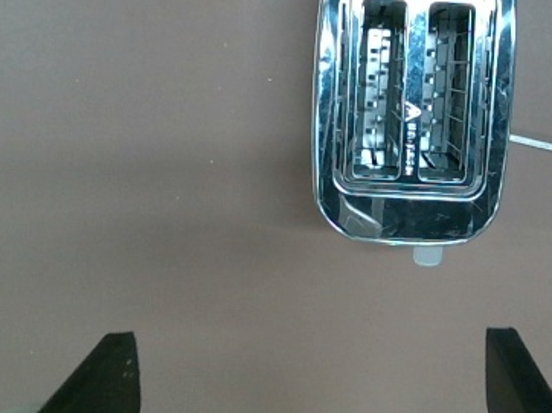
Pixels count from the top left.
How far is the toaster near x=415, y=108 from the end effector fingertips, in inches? ~12.4 inches
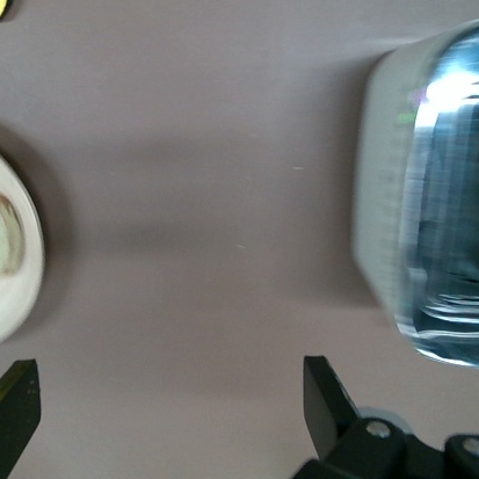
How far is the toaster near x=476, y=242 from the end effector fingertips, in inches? ~10.2 inches
